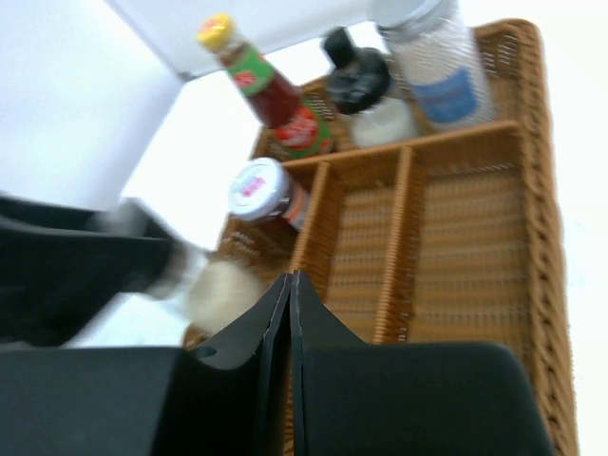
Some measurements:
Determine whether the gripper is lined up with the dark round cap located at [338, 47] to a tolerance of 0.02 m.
No.
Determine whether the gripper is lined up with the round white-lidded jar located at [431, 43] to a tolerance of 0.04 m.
No.
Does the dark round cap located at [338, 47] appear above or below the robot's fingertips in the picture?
Above.
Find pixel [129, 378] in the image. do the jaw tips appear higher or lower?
Higher.
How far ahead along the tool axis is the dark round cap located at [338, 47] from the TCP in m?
0.214 m.
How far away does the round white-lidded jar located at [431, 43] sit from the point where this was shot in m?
0.259 m.
